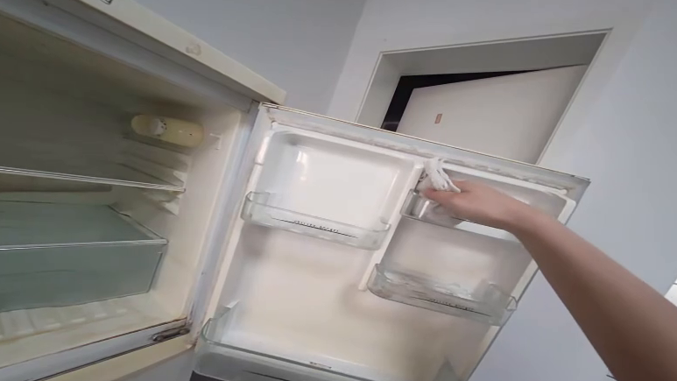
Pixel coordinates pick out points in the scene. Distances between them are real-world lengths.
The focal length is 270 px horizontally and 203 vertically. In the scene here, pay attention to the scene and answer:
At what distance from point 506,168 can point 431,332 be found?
15.00 inches

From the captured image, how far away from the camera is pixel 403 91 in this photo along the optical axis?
5.240 ft

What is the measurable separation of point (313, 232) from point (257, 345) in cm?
33.5

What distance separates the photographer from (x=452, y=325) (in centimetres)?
43.6

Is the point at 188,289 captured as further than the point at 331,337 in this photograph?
Yes

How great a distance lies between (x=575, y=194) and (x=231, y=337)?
25.46 inches

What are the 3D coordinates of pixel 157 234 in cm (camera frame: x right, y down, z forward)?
(-39.3, 12.8, 58.1)

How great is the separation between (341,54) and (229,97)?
125.4cm

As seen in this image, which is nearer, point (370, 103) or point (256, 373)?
point (256, 373)

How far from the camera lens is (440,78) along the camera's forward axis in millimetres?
1588

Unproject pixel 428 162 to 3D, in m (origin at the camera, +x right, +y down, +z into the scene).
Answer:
(0.108, -0.043, 0.334)

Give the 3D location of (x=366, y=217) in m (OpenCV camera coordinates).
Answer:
(0.044, 0.058, 0.424)

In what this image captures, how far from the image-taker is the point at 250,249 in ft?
1.486

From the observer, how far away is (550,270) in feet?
0.732

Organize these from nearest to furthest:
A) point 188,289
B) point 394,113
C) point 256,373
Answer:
1. point 256,373
2. point 188,289
3. point 394,113

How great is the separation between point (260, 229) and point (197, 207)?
16.0 cm

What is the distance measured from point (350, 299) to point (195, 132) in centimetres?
48.2

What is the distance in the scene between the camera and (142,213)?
657 mm

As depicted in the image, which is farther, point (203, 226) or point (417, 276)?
point (203, 226)

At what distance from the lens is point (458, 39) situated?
1.234 metres

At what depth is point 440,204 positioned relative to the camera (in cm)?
32.0

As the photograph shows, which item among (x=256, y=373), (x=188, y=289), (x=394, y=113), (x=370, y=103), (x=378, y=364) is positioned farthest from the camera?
(x=394, y=113)

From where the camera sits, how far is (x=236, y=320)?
1.493 ft
